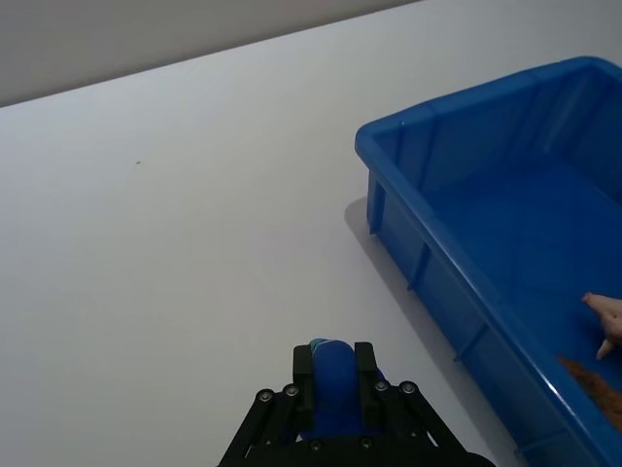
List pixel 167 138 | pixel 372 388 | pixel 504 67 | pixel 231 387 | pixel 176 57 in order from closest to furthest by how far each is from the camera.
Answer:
pixel 372 388
pixel 231 387
pixel 167 138
pixel 504 67
pixel 176 57

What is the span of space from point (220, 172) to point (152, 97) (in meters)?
0.130

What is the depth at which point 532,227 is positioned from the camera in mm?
245

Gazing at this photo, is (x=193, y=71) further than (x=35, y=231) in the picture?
Yes

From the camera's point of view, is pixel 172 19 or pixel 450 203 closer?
pixel 450 203

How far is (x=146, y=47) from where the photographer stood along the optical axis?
1.252ft

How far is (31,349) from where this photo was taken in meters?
0.209

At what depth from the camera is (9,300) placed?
0.748ft

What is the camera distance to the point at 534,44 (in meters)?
0.388

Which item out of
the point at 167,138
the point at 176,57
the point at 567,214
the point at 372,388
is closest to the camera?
the point at 372,388

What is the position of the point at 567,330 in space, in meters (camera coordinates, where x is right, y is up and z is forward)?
(0.136, -0.055, 0.203)

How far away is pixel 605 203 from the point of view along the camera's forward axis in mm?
254

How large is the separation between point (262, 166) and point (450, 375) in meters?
0.189

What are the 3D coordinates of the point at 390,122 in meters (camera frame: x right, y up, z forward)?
(0.042, 0.057, 0.206)

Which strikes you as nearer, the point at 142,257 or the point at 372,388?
the point at 372,388

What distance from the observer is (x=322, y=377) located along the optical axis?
15.4 cm

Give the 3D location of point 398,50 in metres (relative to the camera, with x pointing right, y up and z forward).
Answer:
(0.088, 0.182, 0.391)

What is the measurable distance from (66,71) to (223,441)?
1.217ft

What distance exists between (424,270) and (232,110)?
0.745 feet

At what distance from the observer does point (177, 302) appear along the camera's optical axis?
0.224 meters

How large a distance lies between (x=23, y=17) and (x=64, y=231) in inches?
8.23

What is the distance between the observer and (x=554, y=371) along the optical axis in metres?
0.125

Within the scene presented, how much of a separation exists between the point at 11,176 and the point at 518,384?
0.361m
